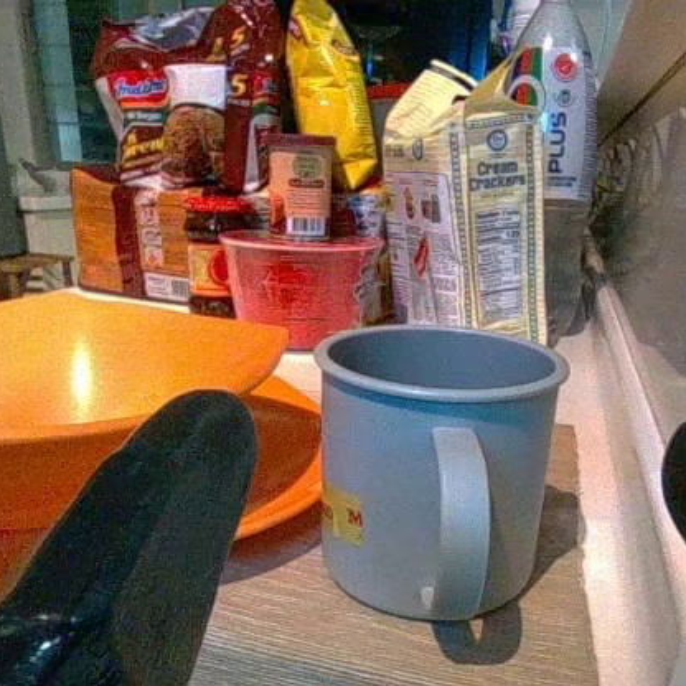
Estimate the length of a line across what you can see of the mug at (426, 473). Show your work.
True size ≈ 6.8 cm
Edge pixels: (324, 473), (546, 473)
Size in the image = 546 − 324 = 222 px
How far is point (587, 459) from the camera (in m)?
0.307
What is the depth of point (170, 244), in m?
0.625
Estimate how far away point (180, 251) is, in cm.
62.4
